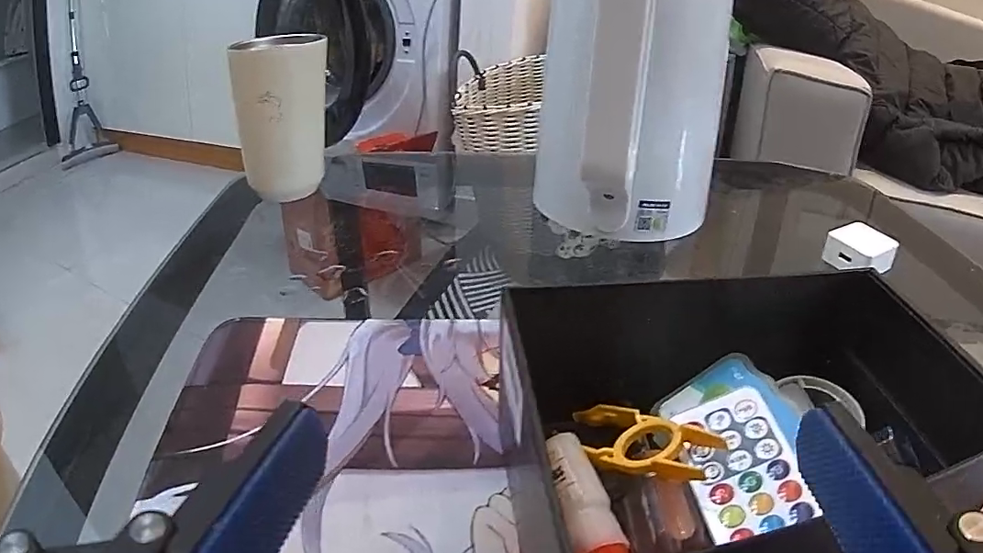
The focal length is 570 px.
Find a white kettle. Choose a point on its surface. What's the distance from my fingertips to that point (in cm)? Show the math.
Where the fingertips would meet: at (563, 389), depth ≈ 13.1 cm
White kettle: at (640, 5), depth ≈ 29.5 cm
Forward = object depth - fingertip depth = 29.5 - 13.1 = 16.4 cm
Right of the fingertips ≈ 4.3 cm
Down from the fingertips ≈ -16.7 cm
Total distance = √(forward² + right² + down²) = √(16.4² + 4.3² + (-16.7)²) = 23.8 cm
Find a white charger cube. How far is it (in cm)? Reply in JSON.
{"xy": [854, 246], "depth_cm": 39.0}
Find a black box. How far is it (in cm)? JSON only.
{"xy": [574, 345], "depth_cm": 21.7}
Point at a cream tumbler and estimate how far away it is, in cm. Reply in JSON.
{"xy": [278, 76], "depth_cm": 37.2}
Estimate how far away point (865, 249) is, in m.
0.388
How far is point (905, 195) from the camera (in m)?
0.872
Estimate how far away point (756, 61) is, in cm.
97.3
